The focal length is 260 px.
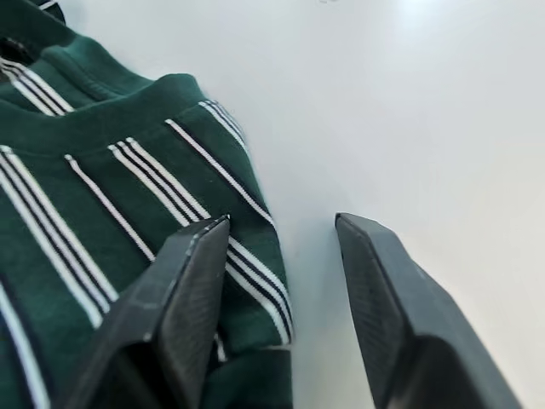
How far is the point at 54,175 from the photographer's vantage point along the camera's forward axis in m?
0.103

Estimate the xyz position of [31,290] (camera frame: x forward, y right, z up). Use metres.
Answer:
(0.081, -0.076, -0.023)

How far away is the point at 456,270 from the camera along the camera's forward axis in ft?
0.305

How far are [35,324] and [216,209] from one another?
65 millimetres

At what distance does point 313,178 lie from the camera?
11.3 cm

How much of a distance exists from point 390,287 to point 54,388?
0.093 meters

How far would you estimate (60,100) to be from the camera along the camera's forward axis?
0.120 metres

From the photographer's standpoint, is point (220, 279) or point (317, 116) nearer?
point (220, 279)

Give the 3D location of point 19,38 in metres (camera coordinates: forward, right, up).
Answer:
(0.134, -0.138, 0.096)

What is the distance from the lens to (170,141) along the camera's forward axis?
0.109 m

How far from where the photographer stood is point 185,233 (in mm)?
74

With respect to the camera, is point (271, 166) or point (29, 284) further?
point (271, 166)

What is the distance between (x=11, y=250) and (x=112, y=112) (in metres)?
0.065

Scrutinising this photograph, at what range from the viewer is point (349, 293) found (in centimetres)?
7.7

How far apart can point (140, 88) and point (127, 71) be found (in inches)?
0.82

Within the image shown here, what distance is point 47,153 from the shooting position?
4.16 inches

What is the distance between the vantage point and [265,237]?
96mm

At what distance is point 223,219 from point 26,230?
0.070 meters

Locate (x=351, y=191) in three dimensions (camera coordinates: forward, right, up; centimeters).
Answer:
(10.8, 3.2, 1.1)

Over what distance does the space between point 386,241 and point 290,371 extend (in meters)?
0.051
